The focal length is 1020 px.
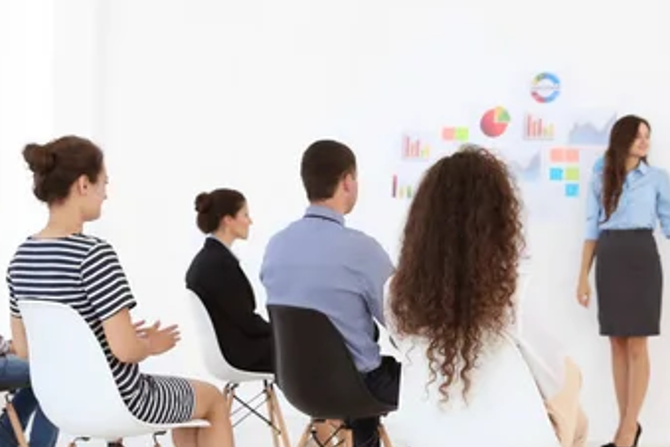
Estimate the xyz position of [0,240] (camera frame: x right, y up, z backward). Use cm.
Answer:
(-181, -9, -554)

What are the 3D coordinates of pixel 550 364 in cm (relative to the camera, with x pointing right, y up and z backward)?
(46, -30, -215)

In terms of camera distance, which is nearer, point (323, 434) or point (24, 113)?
point (323, 434)

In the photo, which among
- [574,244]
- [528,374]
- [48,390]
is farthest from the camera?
[574,244]

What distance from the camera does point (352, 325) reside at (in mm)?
2976

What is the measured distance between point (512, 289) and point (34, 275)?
1.27 meters

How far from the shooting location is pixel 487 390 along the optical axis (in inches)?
82.4

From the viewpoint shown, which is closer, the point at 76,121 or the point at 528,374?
the point at 528,374

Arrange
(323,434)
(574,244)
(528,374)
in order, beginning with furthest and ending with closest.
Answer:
1. (574,244)
2. (323,434)
3. (528,374)

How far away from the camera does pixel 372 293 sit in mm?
2978

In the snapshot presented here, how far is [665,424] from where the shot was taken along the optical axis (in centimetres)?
480

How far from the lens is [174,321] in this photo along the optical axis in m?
5.79

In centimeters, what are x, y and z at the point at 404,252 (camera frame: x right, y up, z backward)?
(15, -6, -222)

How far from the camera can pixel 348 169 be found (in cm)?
314

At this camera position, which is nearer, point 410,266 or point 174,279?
point 410,266

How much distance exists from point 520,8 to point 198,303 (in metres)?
2.42

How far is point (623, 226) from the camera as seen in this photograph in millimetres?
4632

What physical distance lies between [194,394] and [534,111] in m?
2.84

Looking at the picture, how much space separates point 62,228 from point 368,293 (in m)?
0.88

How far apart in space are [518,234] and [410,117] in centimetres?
325

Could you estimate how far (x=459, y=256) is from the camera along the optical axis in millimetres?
2128

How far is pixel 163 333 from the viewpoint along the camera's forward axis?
2691mm

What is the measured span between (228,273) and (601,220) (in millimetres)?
1956
